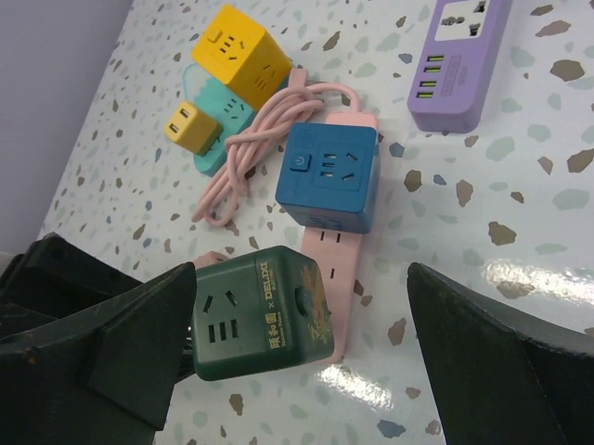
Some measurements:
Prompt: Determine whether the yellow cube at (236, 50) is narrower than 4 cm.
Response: No

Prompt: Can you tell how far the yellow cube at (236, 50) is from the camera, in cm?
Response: 31.5 cm

